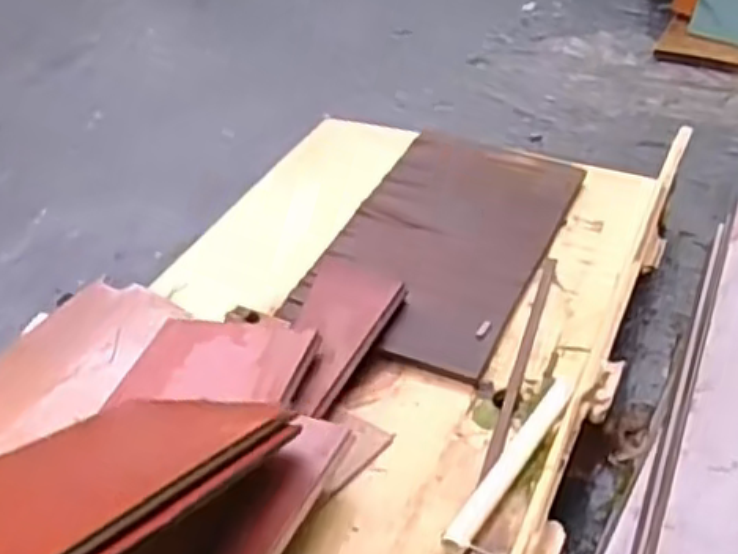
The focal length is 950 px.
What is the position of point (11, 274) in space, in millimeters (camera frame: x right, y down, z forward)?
(-513, -2, 1385)

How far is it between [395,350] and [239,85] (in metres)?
0.831

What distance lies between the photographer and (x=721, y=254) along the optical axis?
1.205 m

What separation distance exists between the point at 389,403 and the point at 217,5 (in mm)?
1400

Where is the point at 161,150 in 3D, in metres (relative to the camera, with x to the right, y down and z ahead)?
(-0.341, -0.207, 1.587)

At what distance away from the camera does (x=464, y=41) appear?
2.051m

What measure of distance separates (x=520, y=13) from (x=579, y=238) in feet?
3.378

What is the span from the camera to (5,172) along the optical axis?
1.578m

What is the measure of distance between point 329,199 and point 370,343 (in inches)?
14.98

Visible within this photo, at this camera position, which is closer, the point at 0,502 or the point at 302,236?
the point at 0,502

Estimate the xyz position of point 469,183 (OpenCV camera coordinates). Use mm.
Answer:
(146, -134, 1366)

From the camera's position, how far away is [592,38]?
2.028 m

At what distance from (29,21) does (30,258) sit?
2.826 feet

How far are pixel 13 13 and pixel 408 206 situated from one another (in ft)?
4.055

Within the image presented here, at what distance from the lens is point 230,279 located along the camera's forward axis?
1253 mm

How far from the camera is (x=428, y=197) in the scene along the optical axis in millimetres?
1339

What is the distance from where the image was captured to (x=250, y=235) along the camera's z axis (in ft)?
4.417

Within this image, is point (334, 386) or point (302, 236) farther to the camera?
point (302, 236)

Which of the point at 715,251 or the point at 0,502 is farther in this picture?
the point at 715,251

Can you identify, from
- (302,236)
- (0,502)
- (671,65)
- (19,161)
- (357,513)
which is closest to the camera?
(0,502)

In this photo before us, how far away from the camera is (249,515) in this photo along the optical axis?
2.874ft

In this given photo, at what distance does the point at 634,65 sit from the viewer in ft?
6.289

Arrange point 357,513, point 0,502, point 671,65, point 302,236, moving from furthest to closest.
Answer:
point 671,65 → point 302,236 → point 357,513 → point 0,502
